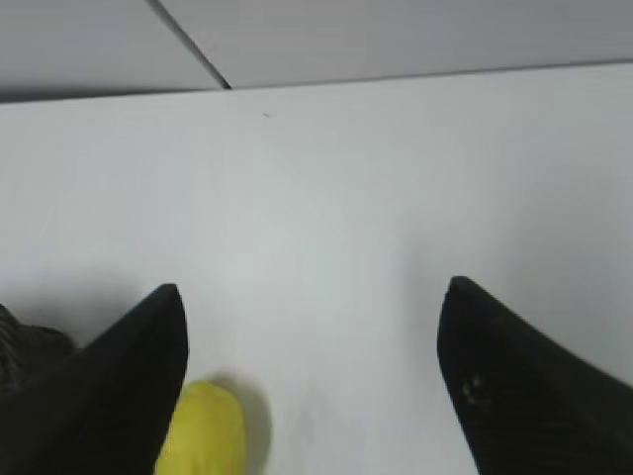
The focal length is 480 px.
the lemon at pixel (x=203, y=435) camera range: 29 cm
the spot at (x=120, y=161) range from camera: 40 cm
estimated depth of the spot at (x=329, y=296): 35 cm
